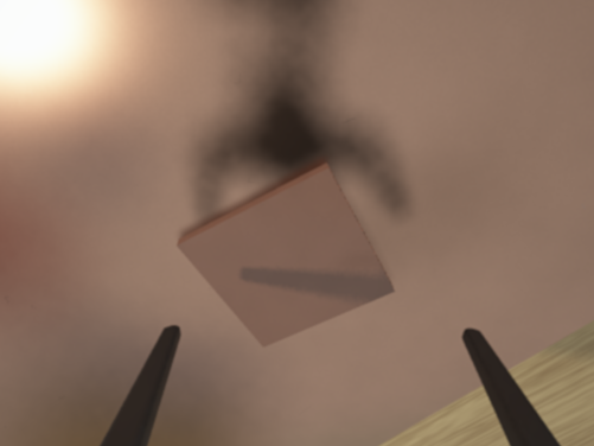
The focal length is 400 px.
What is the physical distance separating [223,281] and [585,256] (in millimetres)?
136

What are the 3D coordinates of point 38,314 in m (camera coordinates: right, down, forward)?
(-0.098, 0.035, 0.154)

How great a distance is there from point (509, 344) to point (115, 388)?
173 millimetres

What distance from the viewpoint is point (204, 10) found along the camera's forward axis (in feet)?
0.343

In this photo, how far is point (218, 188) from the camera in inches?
5.14

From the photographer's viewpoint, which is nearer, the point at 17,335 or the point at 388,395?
the point at 17,335

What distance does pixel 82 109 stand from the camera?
0.380 ft

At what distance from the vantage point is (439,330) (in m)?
0.169

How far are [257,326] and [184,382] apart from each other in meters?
0.050

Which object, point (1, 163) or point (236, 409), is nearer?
point (1, 163)

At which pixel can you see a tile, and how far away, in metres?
[289, 257], 0.141 metres

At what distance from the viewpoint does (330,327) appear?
16.5 cm

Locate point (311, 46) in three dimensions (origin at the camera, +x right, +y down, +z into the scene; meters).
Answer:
(0.004, -0.048, 0.110)

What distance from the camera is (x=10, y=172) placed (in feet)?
0.409

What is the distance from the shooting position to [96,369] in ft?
0.561

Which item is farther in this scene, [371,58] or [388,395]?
[388,395]

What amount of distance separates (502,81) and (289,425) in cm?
17.3

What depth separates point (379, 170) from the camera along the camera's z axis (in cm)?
13.0
